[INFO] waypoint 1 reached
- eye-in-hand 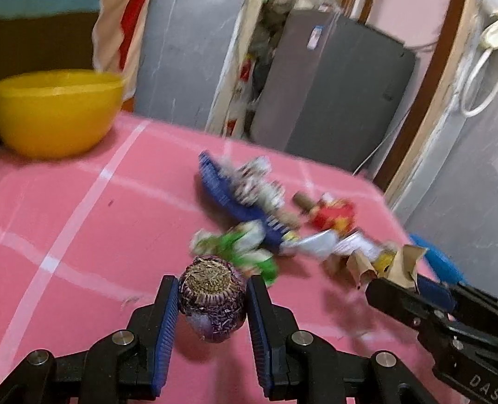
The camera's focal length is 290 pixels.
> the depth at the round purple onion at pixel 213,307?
10.6 cm.
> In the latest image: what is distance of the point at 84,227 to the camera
16.5 cm.
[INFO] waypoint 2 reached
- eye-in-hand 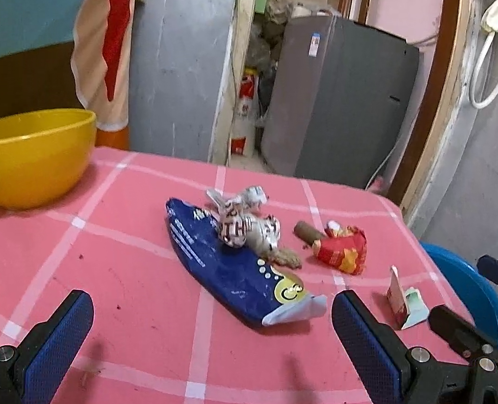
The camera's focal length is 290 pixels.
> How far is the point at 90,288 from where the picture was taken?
14.9 cm.
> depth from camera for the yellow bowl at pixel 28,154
15.1 cm.
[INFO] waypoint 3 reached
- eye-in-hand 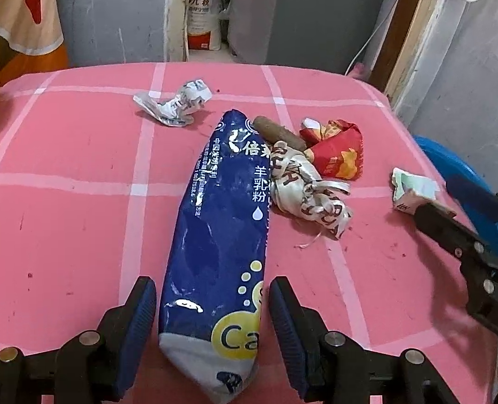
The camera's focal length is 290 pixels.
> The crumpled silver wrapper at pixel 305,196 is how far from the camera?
14.7 cm.
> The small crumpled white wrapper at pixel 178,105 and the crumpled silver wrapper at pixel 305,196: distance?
10.7 cm.
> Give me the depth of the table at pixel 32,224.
11.9 cm.
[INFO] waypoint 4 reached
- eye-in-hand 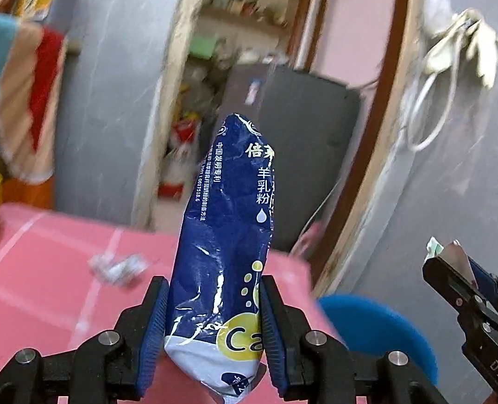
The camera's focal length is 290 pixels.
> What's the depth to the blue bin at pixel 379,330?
47.1 cm.
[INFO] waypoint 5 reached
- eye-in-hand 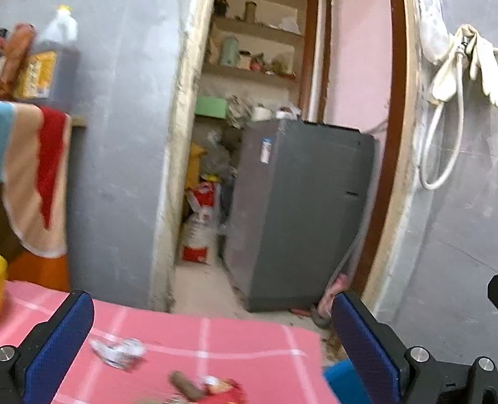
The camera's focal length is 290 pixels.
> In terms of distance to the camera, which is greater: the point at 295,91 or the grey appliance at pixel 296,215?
The point at 295,91.
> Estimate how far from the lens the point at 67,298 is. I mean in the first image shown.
12.3 cm.
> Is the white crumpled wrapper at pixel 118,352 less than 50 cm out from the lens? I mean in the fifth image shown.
Yep.
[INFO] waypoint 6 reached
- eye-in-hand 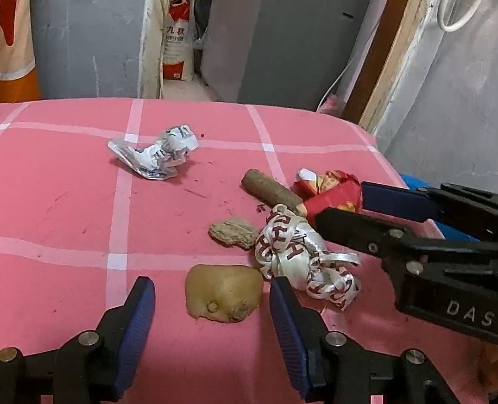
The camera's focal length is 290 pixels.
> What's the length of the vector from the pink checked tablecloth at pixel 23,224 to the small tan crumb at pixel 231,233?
11.1 cm.
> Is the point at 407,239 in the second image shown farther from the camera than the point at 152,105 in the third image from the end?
Nope.
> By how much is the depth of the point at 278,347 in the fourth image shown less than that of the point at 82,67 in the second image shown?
24.2 cm.
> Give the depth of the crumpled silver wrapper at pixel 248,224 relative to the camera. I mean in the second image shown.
19.9 cm.
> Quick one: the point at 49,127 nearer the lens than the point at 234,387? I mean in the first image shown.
Nope.
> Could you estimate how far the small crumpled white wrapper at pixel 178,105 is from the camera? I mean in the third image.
18.5 cm.
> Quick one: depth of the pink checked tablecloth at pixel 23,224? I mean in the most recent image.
11.2 cm.
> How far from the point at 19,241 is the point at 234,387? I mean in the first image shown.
14.9 cm.
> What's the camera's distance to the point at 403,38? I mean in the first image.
117.0 cm.
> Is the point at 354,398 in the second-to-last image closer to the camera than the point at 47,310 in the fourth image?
Nope.
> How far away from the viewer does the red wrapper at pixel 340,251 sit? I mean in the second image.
22.0 cm.
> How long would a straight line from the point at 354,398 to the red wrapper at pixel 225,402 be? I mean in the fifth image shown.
37.3 cm.
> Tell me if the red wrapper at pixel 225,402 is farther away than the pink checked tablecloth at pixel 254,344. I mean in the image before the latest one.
Nope.
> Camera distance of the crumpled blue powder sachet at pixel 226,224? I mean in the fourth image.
13.0 cm.
